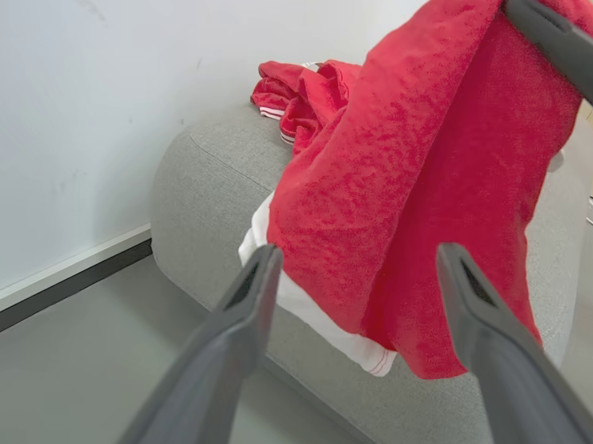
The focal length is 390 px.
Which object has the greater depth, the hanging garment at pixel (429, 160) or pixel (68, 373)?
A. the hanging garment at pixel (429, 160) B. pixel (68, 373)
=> B
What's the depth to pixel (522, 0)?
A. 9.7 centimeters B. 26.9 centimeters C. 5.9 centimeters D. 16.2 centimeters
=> D
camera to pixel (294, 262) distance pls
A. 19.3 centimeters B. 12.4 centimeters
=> A
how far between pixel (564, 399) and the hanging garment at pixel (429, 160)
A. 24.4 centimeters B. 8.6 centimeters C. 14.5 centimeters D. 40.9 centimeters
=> C
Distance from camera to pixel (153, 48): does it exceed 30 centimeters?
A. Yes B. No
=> A
